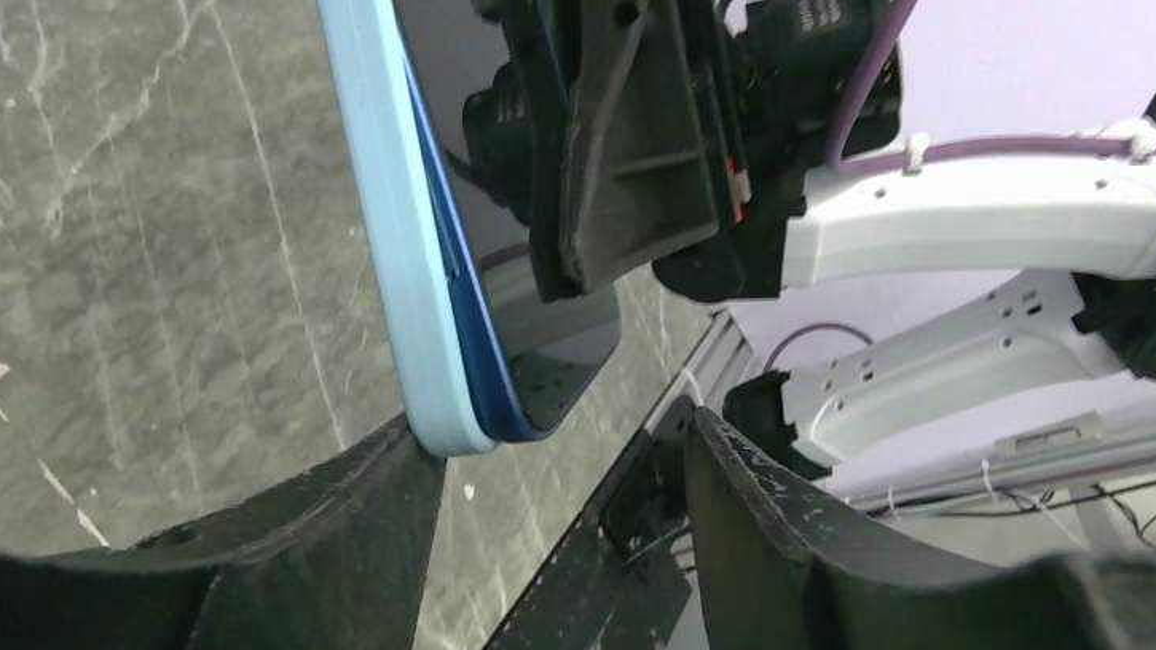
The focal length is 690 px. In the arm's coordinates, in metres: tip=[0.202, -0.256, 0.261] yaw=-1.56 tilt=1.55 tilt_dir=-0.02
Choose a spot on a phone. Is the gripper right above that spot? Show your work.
Phone: pixel (538, 346)
Spot straight below the gripper: (139, 613)
Offset right in the picture: about -0.018 m (as if seen from straight overhead; perspective puts the point's pixel right of the landing spot)
Offset up in the picture: about 0.003 m
Picture right, in the arm's axes = (cos(yaw), sin(yaw)) = (cos(-1.56), sin(-1.56)) = (0.011, -1.000)
Picture up, in the arm's axes = (-sin(yaw), cos(yaw)) = (1.000, 0.011)
Move = offset right * picture right + offset up * picture up = -0.018 * (0.011, -1.000) + 0.003 * (1.000, 0.011) = (0.003, 0.018) m
Goal = tip + move = (0.202, -0.256) + (0.003, 0.018) = (0.205, -0.238) m
Length of the move = sqrt(0.003^2 + 0.018^2) = 0.018 m
Lined up (within 0.02 m)? 0.018 < 0.02, so yes
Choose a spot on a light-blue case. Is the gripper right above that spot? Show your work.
Light-blue case: pixel (364, 40)
Spot straight below the gripper: (139, 613)
Offset right in the picture: about -0.073 m (as if seen from straight overhead; perspective puts the point's pixel right of the landing spot)
Offset up in the picture: about 0.026 m
Picture right, in the arm's axes = (cos(yaw), sin(yaw)) = (cos(-1.56), sin(-1.56)) = (0.011, -1.000)
Picture up, in the arm's axes = (-sin(yaw), cos(yaw)) = (1.000, 0.011)
Move = offset right * picture right + offset up * picture up = -0.073 * (0.011, -1.000) + 0.026 * (1.000, 0.011) = (0.025, 0.073) m
Goal = tip + move = (0.202, -0.256) + (0.025, 0.073) = (0.227, -0.183) m
Length of the move = sqrt(0.025^2 + 0.073^2) = 0.077 m
Lined up (within 0.02 m)? 0.077 >= 0.02, so no
